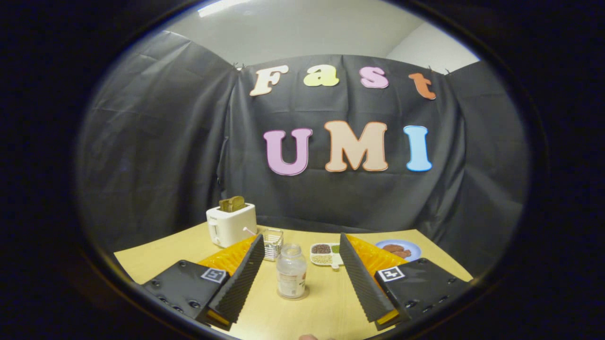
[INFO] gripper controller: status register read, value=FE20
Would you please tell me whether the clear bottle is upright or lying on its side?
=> The clear bottle is standing upright.
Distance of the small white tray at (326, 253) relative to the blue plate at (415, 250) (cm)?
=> 33.9 centimeters
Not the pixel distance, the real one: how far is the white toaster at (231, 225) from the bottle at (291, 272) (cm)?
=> 34.6 centimeters
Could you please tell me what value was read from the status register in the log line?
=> The value read from the status register was FE20.
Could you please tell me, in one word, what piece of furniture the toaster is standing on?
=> Table
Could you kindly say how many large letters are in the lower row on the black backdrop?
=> Three letters
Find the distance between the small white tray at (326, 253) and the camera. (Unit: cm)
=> 47.3 centimeters
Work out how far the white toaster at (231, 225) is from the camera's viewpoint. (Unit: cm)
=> 47.4 centimeters
